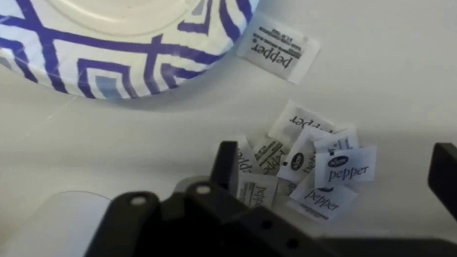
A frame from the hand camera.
The true length of the white sachet located at (344, 166), not its pixel size, is 0.037 m.
The estimated depth of the white sachet located at (344, 166) from the camera is 0.218 m.
